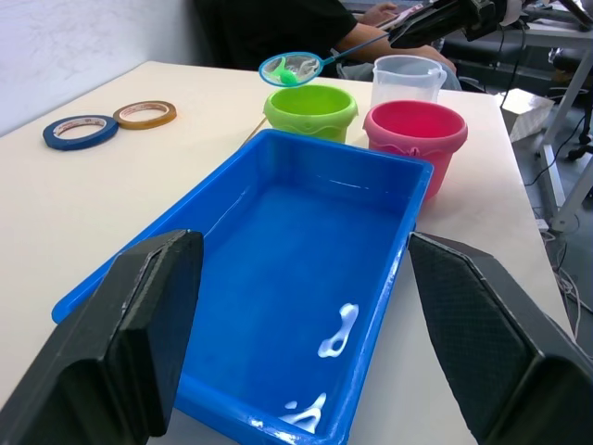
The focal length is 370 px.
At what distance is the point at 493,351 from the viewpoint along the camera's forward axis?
0.062 meters

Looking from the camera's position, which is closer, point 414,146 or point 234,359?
point 234,359

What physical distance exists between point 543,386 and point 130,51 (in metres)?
0.918

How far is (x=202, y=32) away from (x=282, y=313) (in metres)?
0.981

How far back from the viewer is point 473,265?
72 mm

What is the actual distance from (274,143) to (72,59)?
1.711 feet

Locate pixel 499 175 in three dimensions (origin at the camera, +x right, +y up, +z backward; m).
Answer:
(0.256, 0.058, -0.449)

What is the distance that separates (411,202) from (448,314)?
0.212 m

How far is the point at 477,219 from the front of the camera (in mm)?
387

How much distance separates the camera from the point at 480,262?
72 millimetres

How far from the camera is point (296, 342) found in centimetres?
25.1

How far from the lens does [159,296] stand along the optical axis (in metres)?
0.063

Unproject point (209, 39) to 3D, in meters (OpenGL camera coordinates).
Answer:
(-0.242, 0.523, -1.036)

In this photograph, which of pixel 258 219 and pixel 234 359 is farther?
pixel 258 219

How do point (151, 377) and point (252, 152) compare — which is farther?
point (252, 152)

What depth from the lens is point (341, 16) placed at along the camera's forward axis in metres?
0.946

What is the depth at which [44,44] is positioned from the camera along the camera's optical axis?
60.4 cm

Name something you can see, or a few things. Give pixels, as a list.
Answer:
- clear see-through plastic cup [407, 82]
